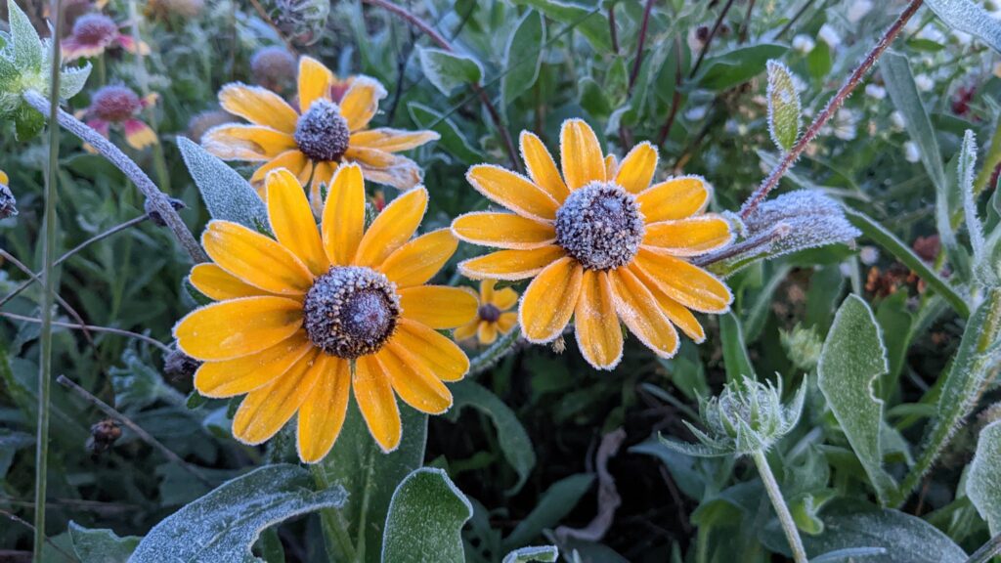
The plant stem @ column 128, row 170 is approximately 4 millimeters in width.
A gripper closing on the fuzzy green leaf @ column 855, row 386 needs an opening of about 21 millimeters.
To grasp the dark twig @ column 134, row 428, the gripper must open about 2 millimeters.
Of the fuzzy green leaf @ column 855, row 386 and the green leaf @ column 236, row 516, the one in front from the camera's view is the green leaf.
